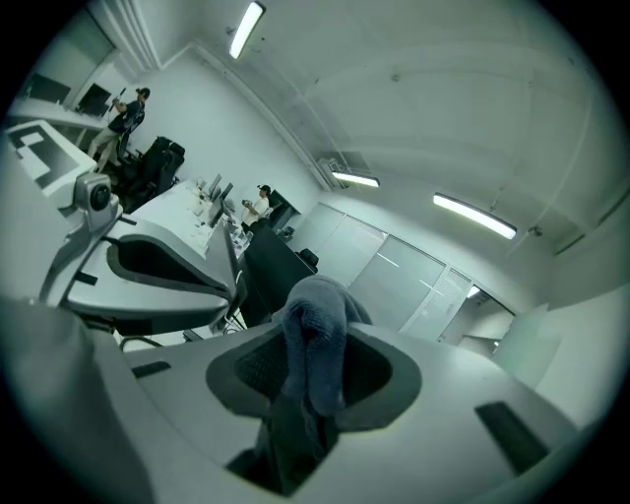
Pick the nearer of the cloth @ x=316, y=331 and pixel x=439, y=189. cloth @ x=316, y=331
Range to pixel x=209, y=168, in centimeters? 255.8
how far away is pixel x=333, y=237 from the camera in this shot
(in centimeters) 341.8
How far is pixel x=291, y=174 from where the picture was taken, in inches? 142.8
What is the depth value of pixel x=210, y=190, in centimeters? 225.5
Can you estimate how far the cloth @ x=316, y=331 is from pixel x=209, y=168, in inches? 148.3
